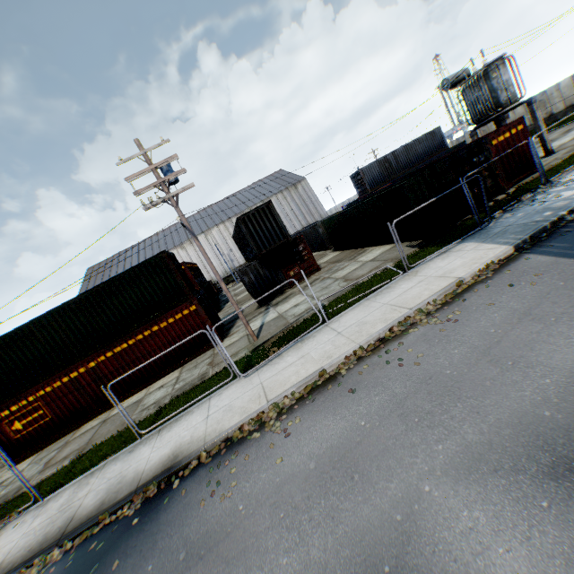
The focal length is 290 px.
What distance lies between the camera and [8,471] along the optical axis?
14.5m

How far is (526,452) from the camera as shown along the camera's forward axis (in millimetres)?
3627

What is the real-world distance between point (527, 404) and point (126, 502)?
8.61 meters

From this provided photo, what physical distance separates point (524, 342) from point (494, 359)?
0.64 metres

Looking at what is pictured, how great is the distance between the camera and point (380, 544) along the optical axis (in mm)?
3512

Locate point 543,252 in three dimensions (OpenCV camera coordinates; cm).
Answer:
(704, -95, 786)

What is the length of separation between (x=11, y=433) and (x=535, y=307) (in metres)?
22.1

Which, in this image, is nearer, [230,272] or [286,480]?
[286,480]

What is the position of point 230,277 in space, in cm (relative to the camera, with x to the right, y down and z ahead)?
(-1053, -177, 5391)

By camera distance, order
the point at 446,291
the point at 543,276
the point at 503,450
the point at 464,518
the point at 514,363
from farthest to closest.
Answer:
the point at 446,291
the point at 543,276
the point at 514,363
the point at 503,450
the point at 464,518

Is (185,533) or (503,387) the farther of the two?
(185,533)

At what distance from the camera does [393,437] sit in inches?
191

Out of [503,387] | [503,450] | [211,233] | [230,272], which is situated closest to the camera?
[503,450]

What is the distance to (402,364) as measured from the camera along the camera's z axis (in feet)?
21.4

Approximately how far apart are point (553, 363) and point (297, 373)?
219 inches

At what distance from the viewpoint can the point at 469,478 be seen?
145 inches

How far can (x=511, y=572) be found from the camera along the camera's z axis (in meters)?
2.75

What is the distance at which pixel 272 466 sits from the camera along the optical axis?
18.6 ft

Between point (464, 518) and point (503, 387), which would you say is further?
point (503, 387)

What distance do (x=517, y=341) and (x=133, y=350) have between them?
53.6 ft

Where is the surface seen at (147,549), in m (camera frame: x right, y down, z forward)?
(-2.60, 4.89, 5.35)

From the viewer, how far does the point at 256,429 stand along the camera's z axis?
7.12 m

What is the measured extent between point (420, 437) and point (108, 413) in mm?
16072
